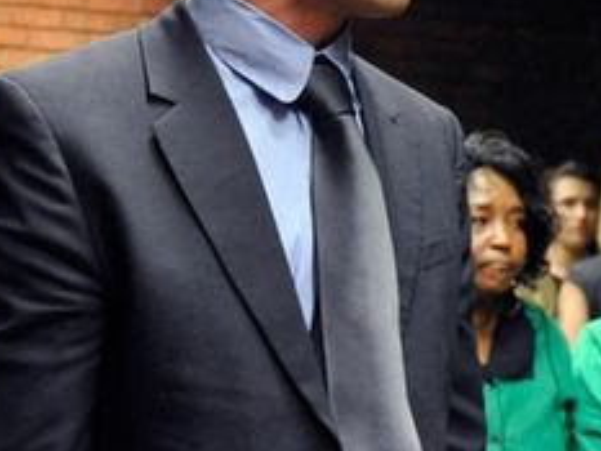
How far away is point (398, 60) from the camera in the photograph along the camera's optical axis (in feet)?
23.3

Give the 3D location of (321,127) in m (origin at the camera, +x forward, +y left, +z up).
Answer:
(1.54, -0.02, 0.08)

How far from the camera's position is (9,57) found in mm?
6660

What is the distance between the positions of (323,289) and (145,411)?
0.16 meters

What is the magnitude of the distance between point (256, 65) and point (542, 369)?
5.76 feet

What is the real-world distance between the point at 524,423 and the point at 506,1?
14.2 ft

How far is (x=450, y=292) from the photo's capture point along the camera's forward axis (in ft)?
5.24

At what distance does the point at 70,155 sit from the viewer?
4.61 ft

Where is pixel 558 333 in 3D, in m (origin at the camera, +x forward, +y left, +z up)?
(3.25, -0.42, -0.18)

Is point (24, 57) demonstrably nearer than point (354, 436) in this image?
No

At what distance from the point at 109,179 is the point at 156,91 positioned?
89 millimetres

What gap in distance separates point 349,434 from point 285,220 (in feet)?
0.54

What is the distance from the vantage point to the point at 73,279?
1387mm

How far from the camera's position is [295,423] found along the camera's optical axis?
4.65ft

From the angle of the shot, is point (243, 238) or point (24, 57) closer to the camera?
point (243, 238)

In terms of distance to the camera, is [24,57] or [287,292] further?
[24,57]

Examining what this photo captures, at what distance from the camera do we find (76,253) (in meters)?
1.39

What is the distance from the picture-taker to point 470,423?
1.67 m

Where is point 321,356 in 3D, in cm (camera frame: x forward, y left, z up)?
(145, -2, -10)

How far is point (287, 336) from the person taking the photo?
55.7 inches

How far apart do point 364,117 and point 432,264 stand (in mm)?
129
